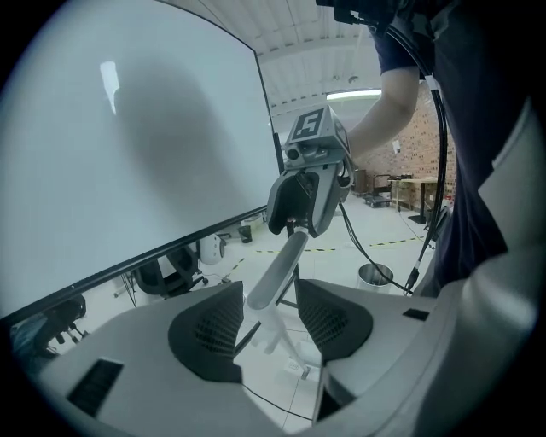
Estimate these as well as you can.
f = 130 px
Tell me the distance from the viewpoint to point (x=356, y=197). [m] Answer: 4.535 m.
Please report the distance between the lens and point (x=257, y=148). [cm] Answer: 44.9 cm.
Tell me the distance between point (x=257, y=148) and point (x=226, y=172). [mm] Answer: 188 mm.
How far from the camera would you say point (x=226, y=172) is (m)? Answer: 0.336 m.
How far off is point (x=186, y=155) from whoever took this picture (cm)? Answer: 24.4 cm.
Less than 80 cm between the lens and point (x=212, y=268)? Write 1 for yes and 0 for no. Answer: 0
